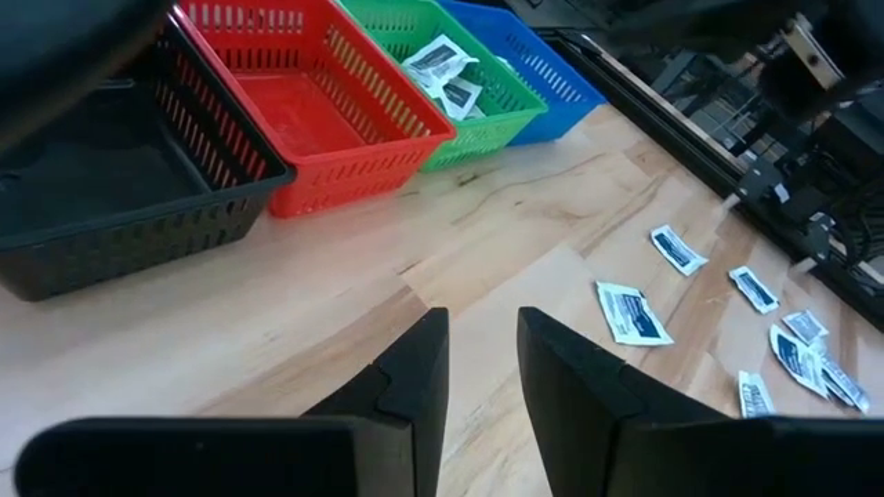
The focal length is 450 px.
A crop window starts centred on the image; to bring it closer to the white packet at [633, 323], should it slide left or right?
Right.
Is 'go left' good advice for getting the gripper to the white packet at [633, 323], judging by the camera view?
No.
